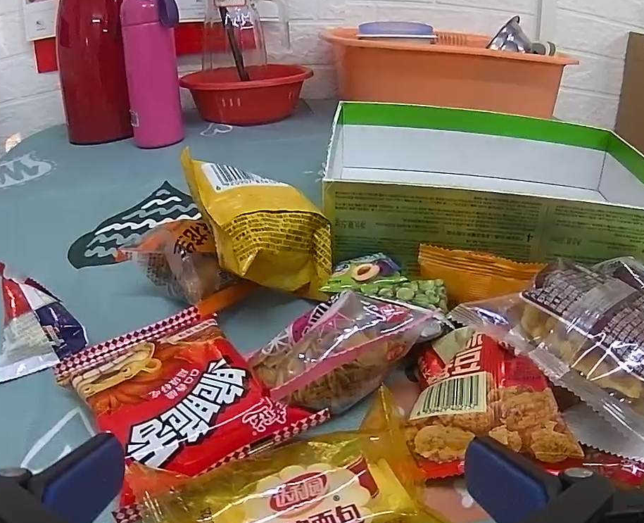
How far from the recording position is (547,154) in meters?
0.48

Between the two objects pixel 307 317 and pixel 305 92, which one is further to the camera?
pixel 305 92

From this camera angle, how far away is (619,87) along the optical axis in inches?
34.31

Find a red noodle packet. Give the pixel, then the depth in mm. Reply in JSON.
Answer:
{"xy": [184, 398], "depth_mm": 210}

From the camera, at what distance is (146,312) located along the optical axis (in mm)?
309

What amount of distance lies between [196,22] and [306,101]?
210 mm

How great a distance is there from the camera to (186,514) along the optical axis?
0.504 feet

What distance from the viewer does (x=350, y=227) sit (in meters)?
0.32

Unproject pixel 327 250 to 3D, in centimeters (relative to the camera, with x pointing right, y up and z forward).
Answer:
(0.3, 0.7, 30.6)

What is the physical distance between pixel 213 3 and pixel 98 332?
52.0 centimetres

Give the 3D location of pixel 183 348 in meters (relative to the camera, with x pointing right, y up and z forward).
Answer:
(-0.065, -0.040, 0.237)

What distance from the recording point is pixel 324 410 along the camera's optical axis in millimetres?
221

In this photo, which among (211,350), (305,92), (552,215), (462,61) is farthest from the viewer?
(305,92)

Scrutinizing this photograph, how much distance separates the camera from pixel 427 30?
25.32 inches

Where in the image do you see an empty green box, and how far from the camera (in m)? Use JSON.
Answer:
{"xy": [515, 201], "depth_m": 0.296}

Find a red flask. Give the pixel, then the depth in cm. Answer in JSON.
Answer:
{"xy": [93, 39], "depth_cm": 59.3}

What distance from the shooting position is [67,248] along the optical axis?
0.38 m

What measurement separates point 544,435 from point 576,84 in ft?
2.89

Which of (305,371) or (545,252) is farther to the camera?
(545,252)

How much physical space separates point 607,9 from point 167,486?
3.351 ft
